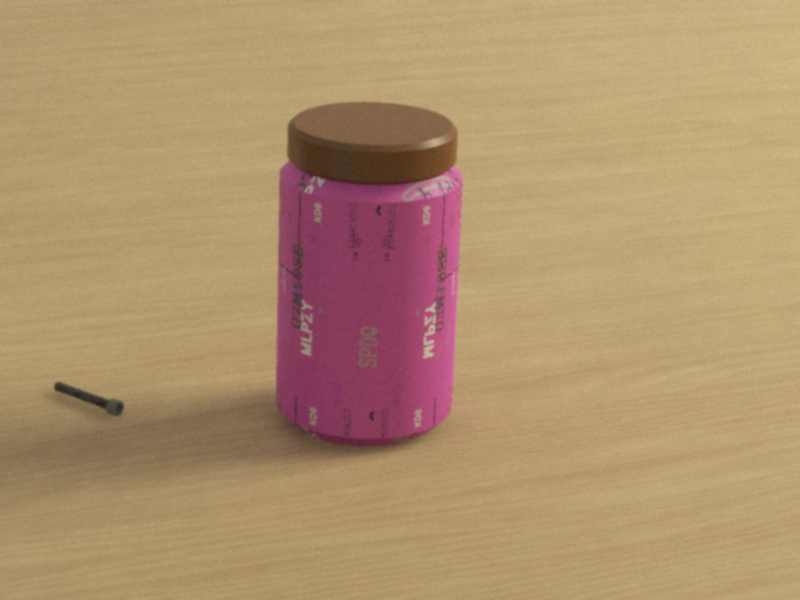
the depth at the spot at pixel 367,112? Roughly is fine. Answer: 777 mm
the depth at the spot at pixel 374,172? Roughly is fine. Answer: 738 mm
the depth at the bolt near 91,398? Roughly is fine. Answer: 802 mm
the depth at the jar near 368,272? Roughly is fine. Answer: 748 mm
